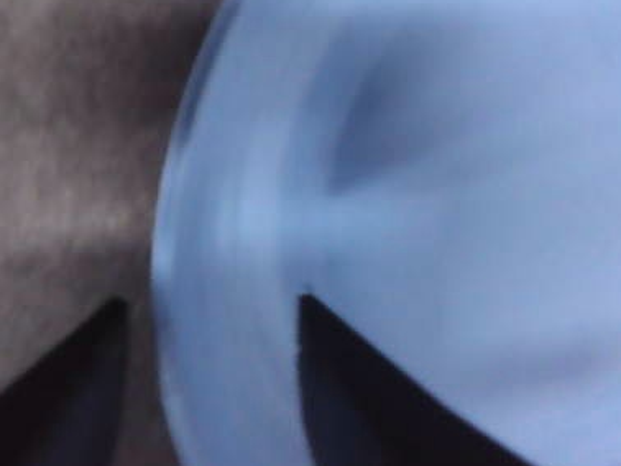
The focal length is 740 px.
The sideways and vertical offset from the gripper's axis to the blue plate at x=450, y=123 is 46 millimetres to the right and 24 millimetres up.
Looking down the gripper's axis, the fingertips are behind the blue plate at x=450, y=123 by 31 millimetres.
